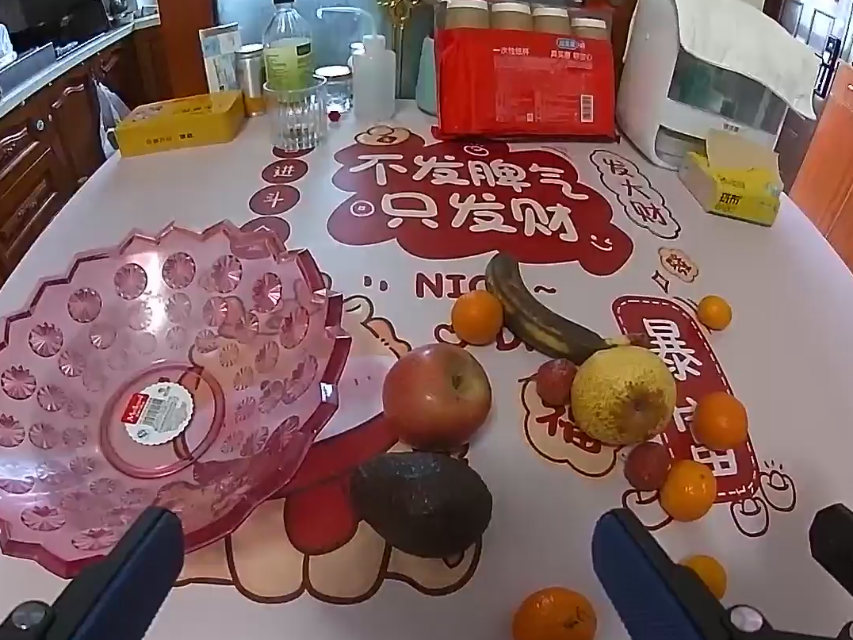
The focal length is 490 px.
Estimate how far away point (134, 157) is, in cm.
59.8
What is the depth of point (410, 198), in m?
0.501
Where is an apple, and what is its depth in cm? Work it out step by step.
Position in the image: (435, 392)
Edge pixels: (394, 427), (481, 366)
Size in pixels = sqrt((481 - 394)^2 + (427 - 366)^2) = 106 px
Actual size ≈ 6.4 cm
Distance from the camera = focal length * actual size / size in pixels = 490 * 6.4 / 106 = 29.6 cm
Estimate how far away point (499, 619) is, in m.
0.243
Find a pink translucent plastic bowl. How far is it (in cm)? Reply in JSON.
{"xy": [224, 314], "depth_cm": 35.4}
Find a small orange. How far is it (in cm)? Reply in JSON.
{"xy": [554, 622], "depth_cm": 21.0}
